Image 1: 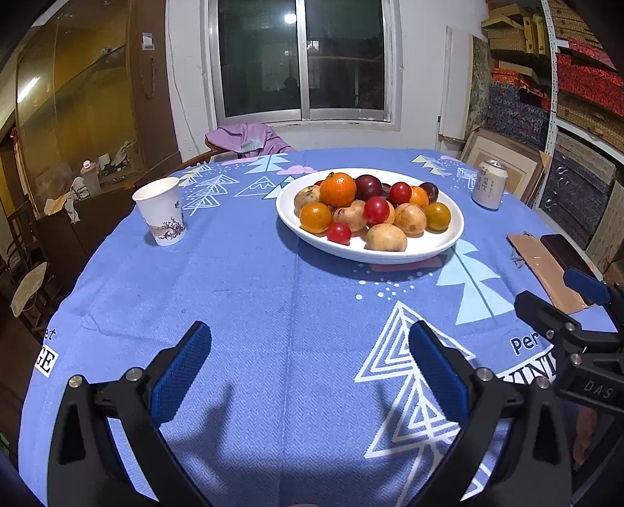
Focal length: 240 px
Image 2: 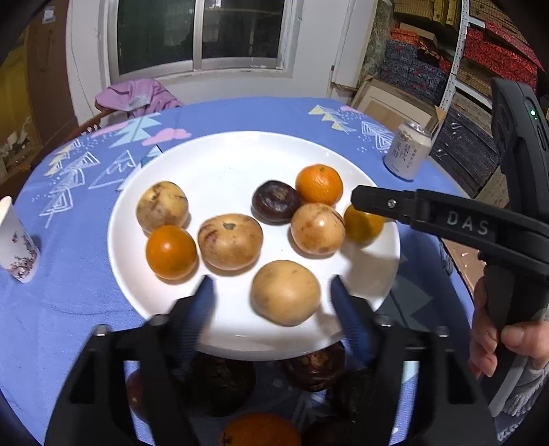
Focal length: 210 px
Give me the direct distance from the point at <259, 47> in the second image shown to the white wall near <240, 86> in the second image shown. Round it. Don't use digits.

thirteen inches

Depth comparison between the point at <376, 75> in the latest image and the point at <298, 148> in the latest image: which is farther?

the point at <376, 75> in the latest image

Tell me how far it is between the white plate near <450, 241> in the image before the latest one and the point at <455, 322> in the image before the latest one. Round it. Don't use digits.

three inches

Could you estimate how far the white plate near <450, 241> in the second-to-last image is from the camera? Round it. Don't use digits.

nine inches

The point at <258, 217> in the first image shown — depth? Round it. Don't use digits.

fourteen inches

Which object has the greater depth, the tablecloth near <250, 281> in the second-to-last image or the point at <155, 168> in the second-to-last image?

the point at <155, 168> in the second-to-last image

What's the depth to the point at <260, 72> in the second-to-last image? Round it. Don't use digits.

forty-six inches

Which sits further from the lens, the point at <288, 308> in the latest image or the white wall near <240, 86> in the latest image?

the white wall near <240, 86> in the latest image

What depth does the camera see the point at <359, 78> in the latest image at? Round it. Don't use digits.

forty-five inches

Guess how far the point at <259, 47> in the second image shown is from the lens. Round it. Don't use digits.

thirty-nine inches

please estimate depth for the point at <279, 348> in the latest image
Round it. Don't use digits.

four inches

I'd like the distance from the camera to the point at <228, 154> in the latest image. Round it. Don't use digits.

ten inches

